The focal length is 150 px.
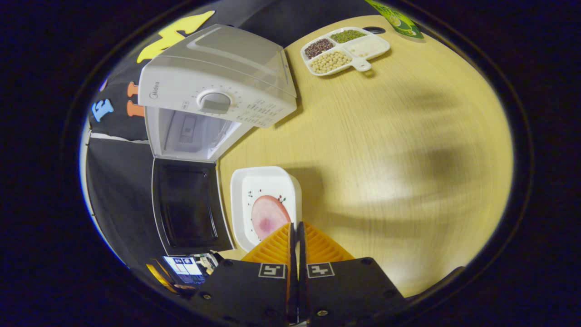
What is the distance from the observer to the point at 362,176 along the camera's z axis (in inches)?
6.10

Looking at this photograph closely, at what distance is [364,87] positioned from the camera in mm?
152

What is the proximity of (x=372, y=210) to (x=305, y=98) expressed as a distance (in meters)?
0.218

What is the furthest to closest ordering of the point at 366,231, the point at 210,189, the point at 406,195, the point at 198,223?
1. the point at 210,189
2. the point at 198,223
3. the point at 366,231
4. the point at 406,195

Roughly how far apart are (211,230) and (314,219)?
37.5cm

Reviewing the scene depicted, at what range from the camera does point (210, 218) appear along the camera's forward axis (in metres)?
0.399

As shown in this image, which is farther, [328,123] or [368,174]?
[328,123]

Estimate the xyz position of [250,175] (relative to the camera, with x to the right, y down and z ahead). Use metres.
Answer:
(-0.070, 0.018, 0.242)

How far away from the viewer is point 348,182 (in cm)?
16.7

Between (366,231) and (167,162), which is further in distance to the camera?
(167,162)

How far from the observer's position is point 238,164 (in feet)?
1.234

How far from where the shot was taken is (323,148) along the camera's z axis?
0.197 metres

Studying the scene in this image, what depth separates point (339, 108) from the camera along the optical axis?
18.1 centimetres

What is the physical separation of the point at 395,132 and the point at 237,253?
553 mm

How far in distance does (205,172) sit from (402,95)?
0.577 metres

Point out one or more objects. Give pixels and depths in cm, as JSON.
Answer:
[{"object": "pink slice", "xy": [268, 217], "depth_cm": 19.5}]

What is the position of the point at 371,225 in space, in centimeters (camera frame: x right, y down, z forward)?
(9.4, 7.9, 14.0)

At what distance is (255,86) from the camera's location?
0.154 m
